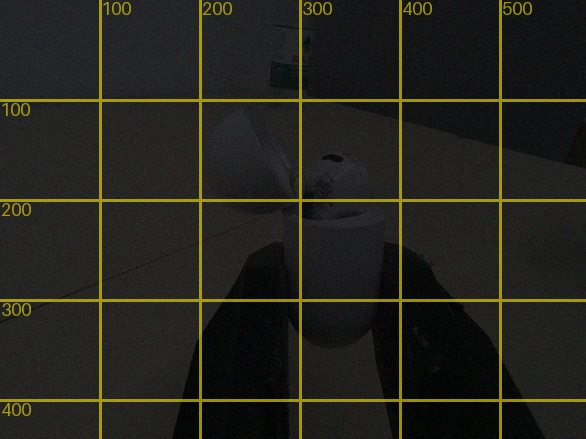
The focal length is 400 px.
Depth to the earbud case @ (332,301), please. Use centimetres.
The camera sees the earbud case @ (332,301) at a depth of 7.4 cm.
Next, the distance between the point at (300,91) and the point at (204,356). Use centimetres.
The point at (300,91) and the point at (204,356) are 67.5 cm apart.
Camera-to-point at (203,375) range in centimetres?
The point at (203,375) has a depth from the camera of 6.0 cm.
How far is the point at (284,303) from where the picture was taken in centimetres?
The point at (284,303) appears at a camera distance of 6.9 cm.
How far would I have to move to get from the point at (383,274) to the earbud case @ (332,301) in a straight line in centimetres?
From the point at (383,274) to the earbud case @ (332,301) it is 1.2 cm.
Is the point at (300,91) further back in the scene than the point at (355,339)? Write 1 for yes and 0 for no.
1
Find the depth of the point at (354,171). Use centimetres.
From the viewpoint of this photo, the point at (354,171) is 7.3 cm away.
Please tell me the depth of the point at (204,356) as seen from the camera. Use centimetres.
The point at (204,356) is at a depth of 6.3 cm.
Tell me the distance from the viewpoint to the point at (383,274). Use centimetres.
The point at (383,274) is at a depth of 7.7 cm.
